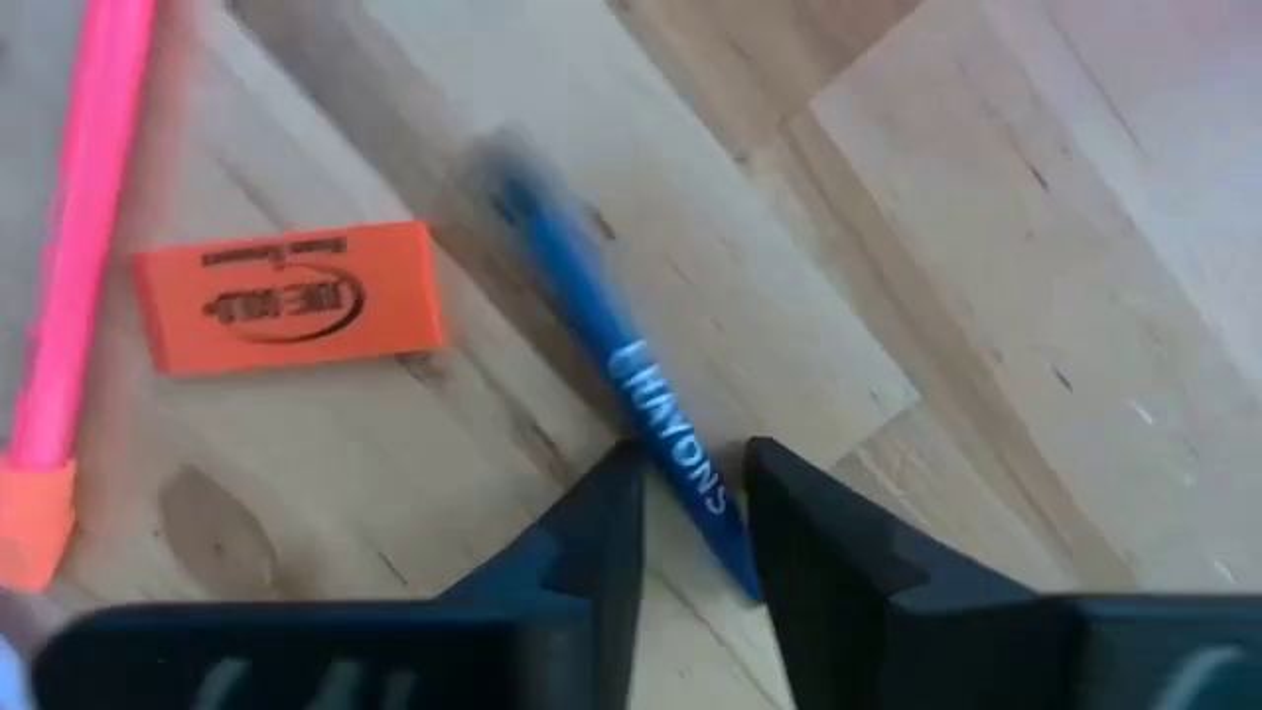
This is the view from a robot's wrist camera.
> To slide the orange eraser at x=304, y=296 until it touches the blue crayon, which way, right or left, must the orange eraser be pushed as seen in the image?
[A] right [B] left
A
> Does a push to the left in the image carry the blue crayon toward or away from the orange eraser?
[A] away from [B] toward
B
